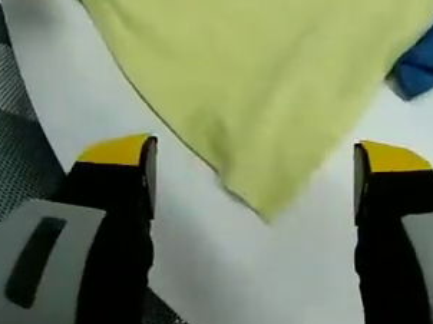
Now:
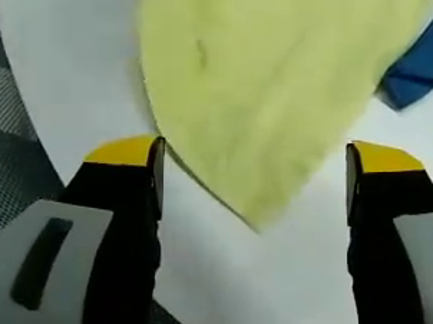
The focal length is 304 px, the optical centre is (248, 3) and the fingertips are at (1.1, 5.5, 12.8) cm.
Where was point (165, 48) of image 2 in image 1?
[170, 30]
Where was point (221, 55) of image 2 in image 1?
[228, 41]
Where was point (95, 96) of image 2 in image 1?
[96, 78]
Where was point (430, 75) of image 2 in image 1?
out of view
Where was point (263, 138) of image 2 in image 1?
[270, 126]
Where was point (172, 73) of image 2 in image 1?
[177, 57]
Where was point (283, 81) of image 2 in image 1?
[290, 68]
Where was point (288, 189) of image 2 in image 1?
[295, 180]
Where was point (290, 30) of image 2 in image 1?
[300, 16]
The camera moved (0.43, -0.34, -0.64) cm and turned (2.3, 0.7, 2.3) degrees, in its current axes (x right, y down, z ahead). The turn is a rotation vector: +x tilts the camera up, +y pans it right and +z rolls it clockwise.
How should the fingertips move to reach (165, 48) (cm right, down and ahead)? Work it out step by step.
In image 1: (170, 30)
Lens distortion: small
Without the rotation = (170, 30) rotated by (-2.3, -0.7, -2.3) degrees = (167, 46)
Shift in x = 167 - 165 = 2 px, too small to triangulate
Depth by eye ≈ 21.3 cm
Right of the camera ≈ -6.0 cm
Down from the camera ≈ 3.2 cm
Offset = (right, down, depth) - fingertips = (-6.0, 3.2, 21.3) - (1.1, 5.5, 12.8) = (-7.1, -2.3, 8.5) cm
Is that point where the fingertips would close? no
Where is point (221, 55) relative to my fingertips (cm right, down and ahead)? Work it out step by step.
In image 1: (228, 41)
Lens distortion: small
Without the rotation = (228, 41) rotated by (-2.3, -0.7, -2.3) degrees = (226, 54)
Shift in x = 226 - 221 = 5 px, too small to triangulate
Depth by eye ≈ 20.5 cm
Right of the camera = (x - centre x) * depth / focal length = (221 - 248) * 20.5 / 304 = -1.8 cm
Down from the camera = (y - centre y) * depth / focal length = (55 - 3) * 20.5 / 304 = 3.5 cm
Offset = (right, down, depth) - fingertips = (-1.8, 3.5, 20.5) - (1.1, 5.5, 12.8) = (-2.9, -2.0, 7.7) cm
Is that point where the fingertips would close? no
